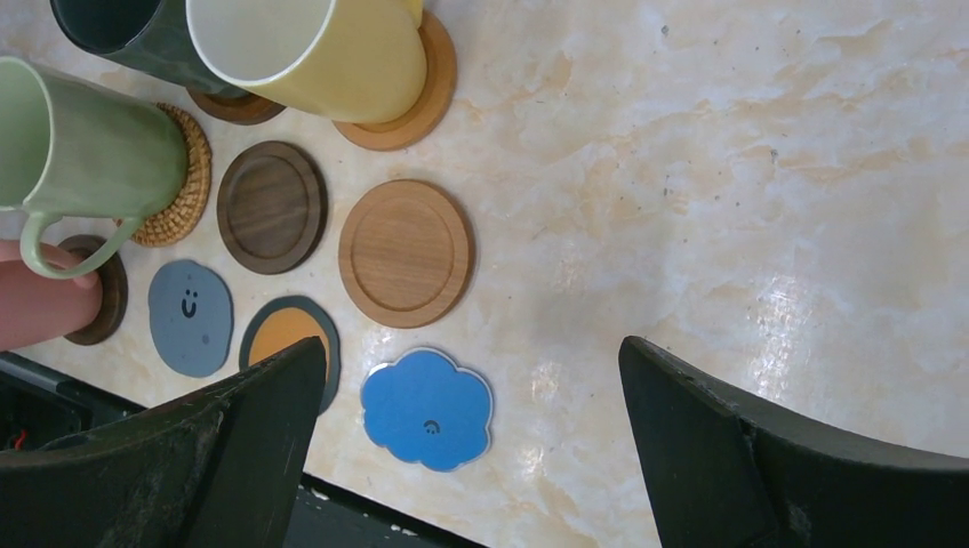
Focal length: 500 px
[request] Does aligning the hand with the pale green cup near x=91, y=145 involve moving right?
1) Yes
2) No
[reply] 2
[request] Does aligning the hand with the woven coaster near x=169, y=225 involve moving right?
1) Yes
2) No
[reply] 2
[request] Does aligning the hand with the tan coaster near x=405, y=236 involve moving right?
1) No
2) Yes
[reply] 1
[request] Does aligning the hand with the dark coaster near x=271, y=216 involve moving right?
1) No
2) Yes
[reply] 1
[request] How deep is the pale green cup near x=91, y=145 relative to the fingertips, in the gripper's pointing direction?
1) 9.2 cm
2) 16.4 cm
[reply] 2
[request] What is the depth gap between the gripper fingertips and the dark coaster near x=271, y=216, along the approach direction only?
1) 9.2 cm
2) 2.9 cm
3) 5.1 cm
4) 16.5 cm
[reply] 4
